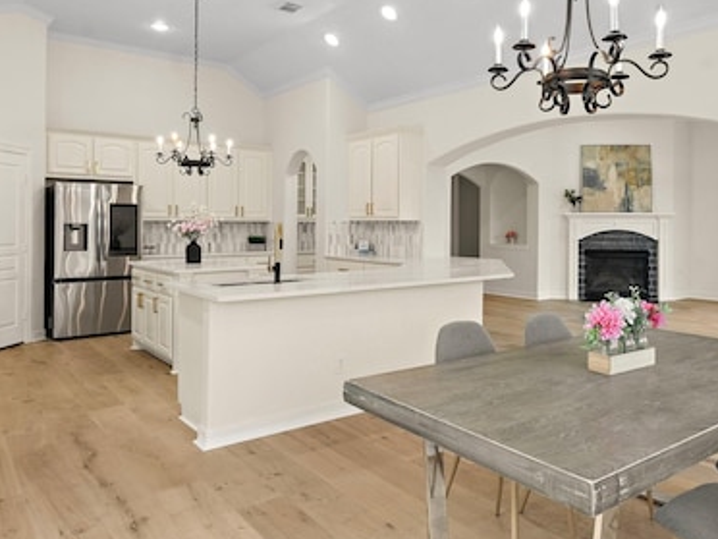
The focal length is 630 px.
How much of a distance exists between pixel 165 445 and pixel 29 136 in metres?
4.43

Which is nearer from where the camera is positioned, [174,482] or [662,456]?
[662,456]

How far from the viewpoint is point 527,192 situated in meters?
10.5

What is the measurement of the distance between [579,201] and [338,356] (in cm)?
684

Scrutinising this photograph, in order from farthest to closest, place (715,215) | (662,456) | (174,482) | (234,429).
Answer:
(715,215), (234,429), (174,482), (662,456)

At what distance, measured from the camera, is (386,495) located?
3027 mm

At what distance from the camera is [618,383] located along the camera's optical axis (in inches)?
80.2

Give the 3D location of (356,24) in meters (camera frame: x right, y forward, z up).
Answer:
(-0.01, 6.41, 2.46)

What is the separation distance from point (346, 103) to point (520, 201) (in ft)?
14.6

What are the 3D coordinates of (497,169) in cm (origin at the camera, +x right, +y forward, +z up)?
(253, 1127, 182)

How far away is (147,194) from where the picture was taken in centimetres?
770

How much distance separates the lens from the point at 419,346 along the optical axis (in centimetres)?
471

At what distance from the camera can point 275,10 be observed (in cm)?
649

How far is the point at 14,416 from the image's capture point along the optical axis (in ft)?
14.6

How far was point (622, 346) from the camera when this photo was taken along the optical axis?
86.4 inches

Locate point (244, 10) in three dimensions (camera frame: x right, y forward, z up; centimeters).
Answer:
(-113, 656, 261)

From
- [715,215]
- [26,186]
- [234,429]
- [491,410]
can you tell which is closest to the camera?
[491,410]

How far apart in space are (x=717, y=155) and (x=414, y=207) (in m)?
5.75

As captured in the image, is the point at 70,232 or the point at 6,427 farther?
the point at 70,232

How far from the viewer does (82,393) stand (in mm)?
4982

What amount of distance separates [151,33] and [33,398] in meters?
4.41

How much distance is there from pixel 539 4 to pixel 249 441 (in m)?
3.84

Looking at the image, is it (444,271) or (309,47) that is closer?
(444,271)
